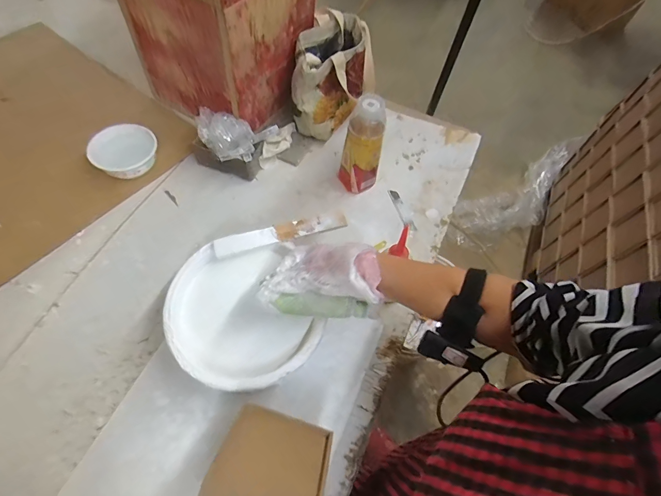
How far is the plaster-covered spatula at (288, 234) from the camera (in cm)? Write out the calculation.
Opposite edges: (213, 250), (345, 217)
Physical size ≈ 20.6 cm
Apparent size = √((345 − 213)² + (250 − 217)²) = 136 px
Focal length ≈ 370 px
Depth = focal length × physical size ÷ apparent size = 370 × 20.6 ÷ 136 = 56.0 cm
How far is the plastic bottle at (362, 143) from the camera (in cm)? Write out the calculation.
Opposite edges: (373, 94), (353, 193)
Physical size ≈ 18.3 cm
Apparent size = √((373 − 353)² + (193 − 94)²) = 101 px
Depth = focal length × physical size ÷ apparent size = 370 × 18.3 ÷ 101 = 67.0 cm
